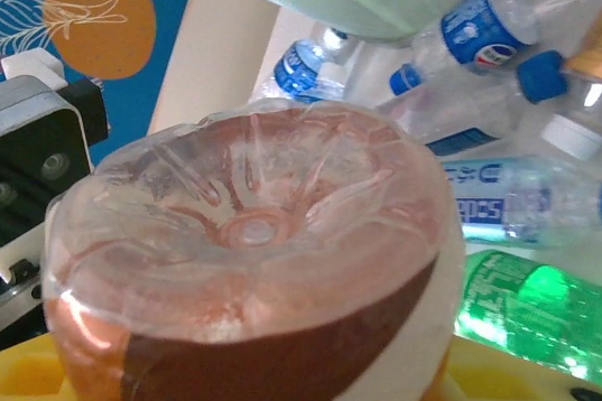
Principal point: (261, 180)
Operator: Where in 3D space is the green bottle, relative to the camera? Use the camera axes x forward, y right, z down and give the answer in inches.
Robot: 9.1, 6.2, 2.9
